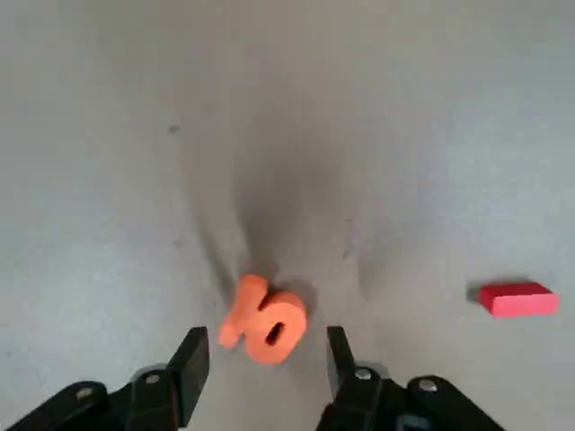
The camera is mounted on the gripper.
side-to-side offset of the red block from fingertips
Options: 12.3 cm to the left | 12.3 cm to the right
12.3 cm to the right

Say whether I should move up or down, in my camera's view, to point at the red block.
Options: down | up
up

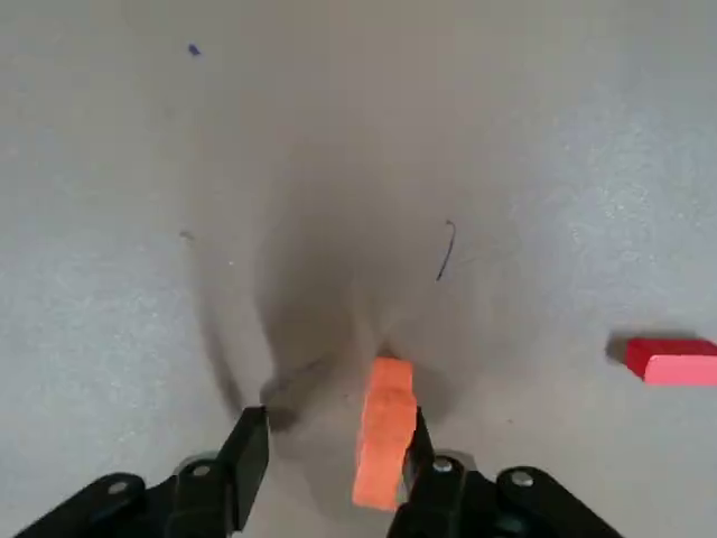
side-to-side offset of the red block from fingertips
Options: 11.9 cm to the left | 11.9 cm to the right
11.9 cm to the right

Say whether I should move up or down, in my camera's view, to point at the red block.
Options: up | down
up

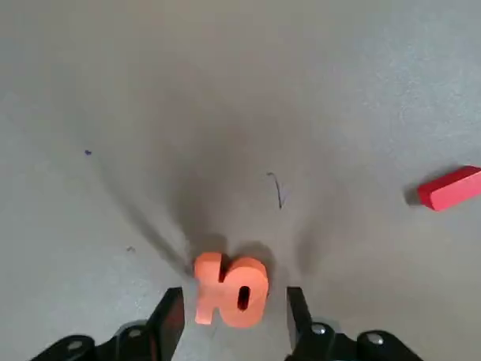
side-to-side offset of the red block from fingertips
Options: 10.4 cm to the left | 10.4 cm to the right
10.4 cm to the right

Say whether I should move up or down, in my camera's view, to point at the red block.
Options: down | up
up

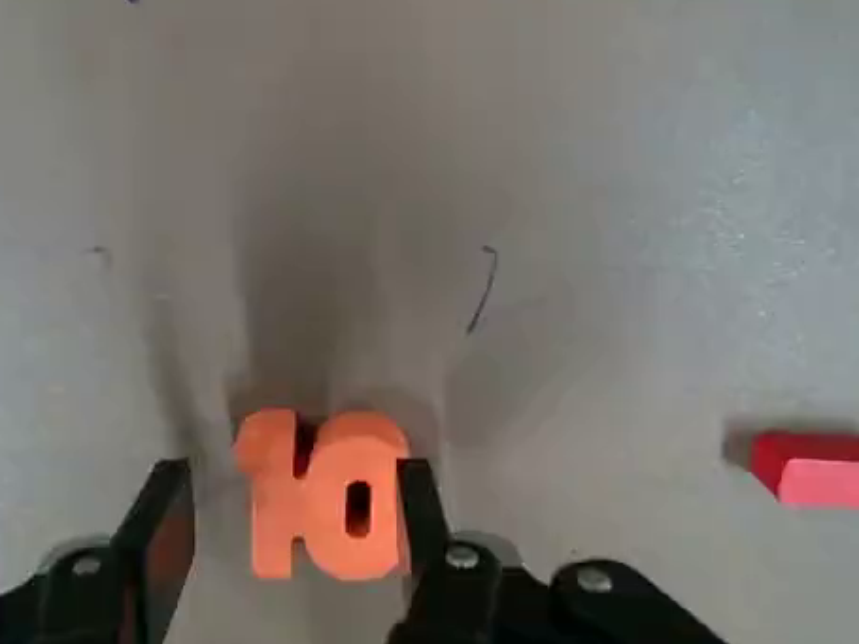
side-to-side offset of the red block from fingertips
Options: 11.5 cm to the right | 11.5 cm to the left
11.5 cm to the right

